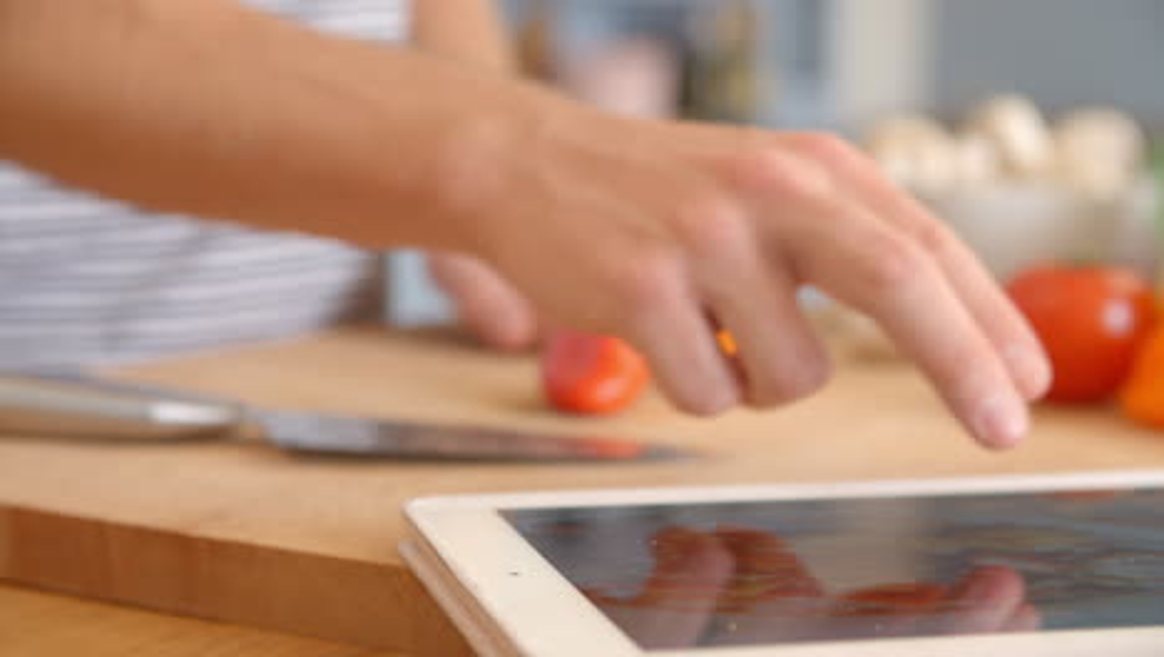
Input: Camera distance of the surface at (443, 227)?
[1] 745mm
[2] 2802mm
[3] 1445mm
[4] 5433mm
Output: 1
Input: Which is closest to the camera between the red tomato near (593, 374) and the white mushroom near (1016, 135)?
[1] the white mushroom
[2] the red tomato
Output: 2
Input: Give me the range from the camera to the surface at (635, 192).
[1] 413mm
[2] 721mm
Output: 2
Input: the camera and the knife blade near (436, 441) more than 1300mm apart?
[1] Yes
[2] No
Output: 2
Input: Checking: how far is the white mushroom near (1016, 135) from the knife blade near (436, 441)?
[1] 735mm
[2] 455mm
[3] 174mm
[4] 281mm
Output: 2
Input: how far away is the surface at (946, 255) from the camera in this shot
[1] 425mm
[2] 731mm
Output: 2
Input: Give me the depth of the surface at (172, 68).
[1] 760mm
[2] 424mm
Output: 1
